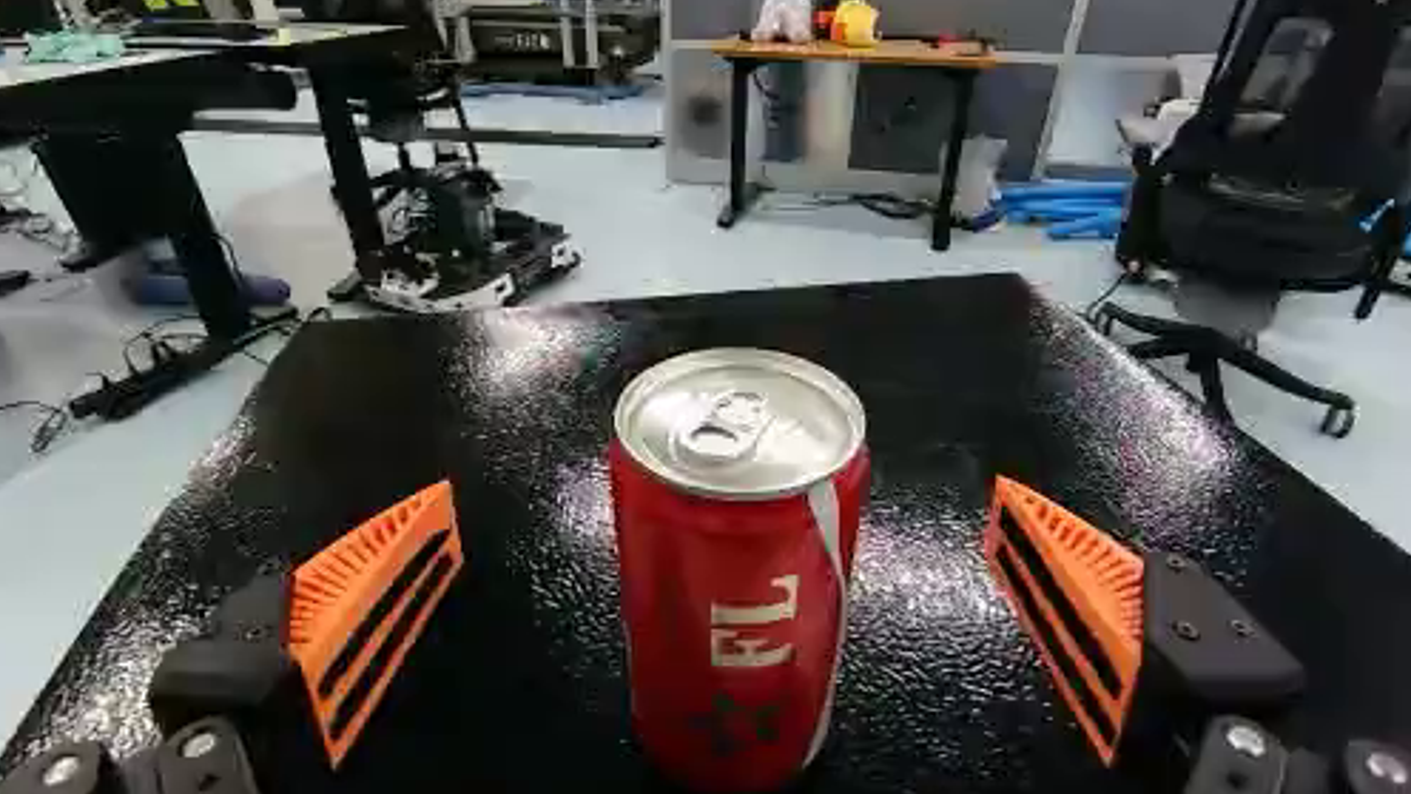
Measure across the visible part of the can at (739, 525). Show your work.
Real size ≈ 11.4 cm
Endpoints: (739, 348), (739, 792)
Size in pixels = 792 - 348 = 444 px
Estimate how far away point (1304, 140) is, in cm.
137.1
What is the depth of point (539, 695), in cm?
20.1
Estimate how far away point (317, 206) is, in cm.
305.8
